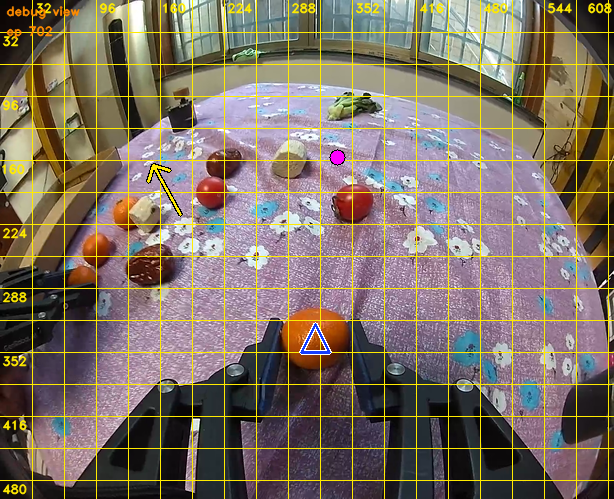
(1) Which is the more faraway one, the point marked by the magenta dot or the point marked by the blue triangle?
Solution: The point marked by the magenta dot is the more distant one.
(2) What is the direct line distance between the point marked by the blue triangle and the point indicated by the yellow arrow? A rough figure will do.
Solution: Straight line: 352 millimeters.
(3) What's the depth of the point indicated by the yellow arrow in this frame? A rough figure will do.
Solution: It's 277 millimeters away.
